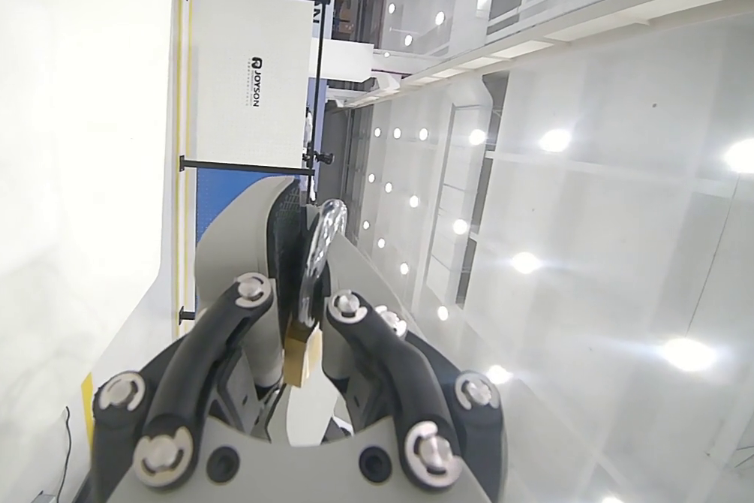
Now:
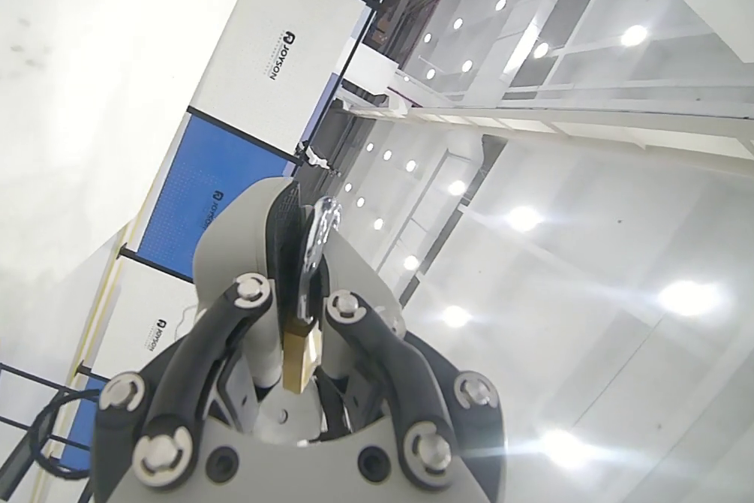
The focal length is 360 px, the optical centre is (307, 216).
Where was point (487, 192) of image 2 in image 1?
[509, 129]
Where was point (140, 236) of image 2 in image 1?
[193, 296]
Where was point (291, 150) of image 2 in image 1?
[300, 164]
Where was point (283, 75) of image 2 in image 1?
[265, 98]
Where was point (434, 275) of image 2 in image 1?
[488, 231]
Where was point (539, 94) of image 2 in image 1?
[521, 15]
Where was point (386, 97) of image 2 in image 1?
[374, 80]
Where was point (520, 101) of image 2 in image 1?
[505, 29]
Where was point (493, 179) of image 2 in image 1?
[509, 114]
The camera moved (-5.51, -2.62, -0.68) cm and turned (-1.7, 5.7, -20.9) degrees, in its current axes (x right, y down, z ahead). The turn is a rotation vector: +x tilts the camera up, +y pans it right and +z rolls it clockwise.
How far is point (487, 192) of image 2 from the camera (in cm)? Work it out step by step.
Match in image 1: (509, 129)
Lens distortion: small
Without the rotation = (509, 129) rotated by (1.7, -5.7, 20.9) degrees = (484, 191)
Shift in x = 484 - 487 = -3 px, too small to triangulate
Depth ≈ 792.1 cm
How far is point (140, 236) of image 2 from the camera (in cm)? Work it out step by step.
Match in image 1: (193, 296)
Lens distortion: small
Without the rotation = (193, 296) rotated by (1.7, -5.7, 20.9) degrees = (133, 234)
Shift in x = 133 - 140 = -7 px, too small to triangulate
Depth ≈ 351.9 cm
